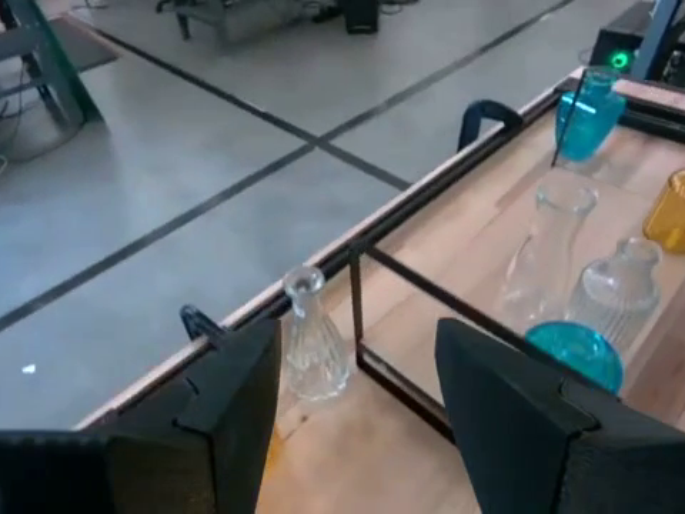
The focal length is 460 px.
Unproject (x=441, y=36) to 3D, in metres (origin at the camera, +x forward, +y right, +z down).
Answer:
(3.420, 0.725, -1.617)

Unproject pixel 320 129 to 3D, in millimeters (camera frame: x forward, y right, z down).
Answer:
(2568, -125, -708)

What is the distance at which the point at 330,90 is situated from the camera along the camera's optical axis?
114.24 inches

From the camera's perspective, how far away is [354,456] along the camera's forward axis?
1.366 feet

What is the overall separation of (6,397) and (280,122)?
6.149 feet

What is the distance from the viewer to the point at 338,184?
85.50 inches

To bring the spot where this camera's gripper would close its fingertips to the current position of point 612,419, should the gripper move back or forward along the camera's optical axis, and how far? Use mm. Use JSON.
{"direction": "back", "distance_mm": 47}

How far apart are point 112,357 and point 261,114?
170.6 cm

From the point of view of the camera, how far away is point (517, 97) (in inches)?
106.66

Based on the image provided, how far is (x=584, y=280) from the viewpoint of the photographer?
0.383 meters

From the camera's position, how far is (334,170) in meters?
2.265

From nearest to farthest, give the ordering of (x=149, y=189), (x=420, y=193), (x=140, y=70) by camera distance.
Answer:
(x=420, y=193)
(x=149, y=189)
(x=140, y=70)

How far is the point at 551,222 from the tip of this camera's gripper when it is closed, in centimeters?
31.7

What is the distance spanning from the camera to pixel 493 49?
10.614ft

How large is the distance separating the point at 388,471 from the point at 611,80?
0.614 meters

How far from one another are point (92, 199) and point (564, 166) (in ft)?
7.042

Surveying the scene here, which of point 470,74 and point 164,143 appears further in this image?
point 470,74

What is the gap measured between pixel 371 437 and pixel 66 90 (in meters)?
2.993

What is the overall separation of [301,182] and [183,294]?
812mm

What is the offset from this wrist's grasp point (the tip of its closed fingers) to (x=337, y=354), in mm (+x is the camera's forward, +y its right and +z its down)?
(336, -11, 74)

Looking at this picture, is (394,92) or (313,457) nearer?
(313,457)

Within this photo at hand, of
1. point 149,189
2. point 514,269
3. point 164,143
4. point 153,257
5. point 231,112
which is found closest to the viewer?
point 514,269

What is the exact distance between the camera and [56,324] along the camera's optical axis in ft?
5.353

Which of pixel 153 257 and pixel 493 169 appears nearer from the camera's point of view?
pixel 493 169

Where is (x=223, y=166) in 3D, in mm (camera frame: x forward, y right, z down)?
(2338, -609, -462)

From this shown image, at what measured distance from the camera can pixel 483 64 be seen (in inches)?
120.38

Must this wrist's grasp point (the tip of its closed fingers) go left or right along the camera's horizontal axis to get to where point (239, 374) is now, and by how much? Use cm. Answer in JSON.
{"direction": "left", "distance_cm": 2.2}
